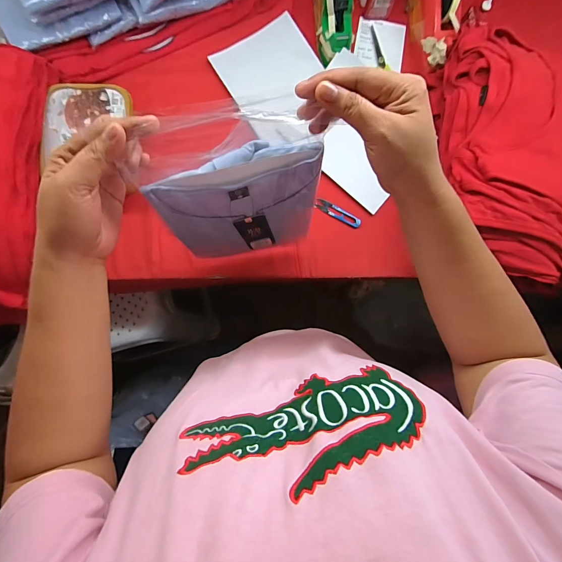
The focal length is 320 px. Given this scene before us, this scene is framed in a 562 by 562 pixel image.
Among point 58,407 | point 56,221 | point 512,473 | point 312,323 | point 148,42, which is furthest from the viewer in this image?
point 312,323

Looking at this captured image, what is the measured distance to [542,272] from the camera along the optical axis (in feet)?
1.925

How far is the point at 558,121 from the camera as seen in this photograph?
1.824ft

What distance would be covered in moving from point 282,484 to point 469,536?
0.377 ft

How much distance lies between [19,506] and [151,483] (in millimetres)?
133

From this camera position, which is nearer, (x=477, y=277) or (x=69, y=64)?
(x=477, y=277)

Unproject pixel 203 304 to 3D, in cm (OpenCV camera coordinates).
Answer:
(-33.8, 10.3, 137.2)

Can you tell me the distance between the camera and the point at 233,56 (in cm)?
67.8

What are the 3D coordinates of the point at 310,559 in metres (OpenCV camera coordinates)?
(0.016, 0.154, 0.175)

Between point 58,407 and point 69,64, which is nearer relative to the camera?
point 58,407

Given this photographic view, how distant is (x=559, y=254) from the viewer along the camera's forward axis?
57.4 cm

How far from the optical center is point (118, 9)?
2.042ft

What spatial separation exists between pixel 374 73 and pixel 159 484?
14.19 inches

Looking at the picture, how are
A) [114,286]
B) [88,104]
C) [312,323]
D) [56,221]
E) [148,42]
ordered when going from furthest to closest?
[312,323] > [114,286] > [148,42] > [88,104] > [56,221]

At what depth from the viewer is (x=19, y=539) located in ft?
0.827

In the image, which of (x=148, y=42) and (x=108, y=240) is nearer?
(x=108, y=240)

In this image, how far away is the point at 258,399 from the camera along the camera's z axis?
0.304m

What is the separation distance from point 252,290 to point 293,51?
38.03 inches

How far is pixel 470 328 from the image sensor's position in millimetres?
351

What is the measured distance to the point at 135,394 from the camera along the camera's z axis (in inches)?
46.47

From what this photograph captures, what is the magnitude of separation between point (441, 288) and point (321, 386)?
179mm

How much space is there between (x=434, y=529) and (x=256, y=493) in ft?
0.363

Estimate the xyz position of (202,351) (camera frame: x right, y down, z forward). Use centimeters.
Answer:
(-34.8, 31.3, 140.5)
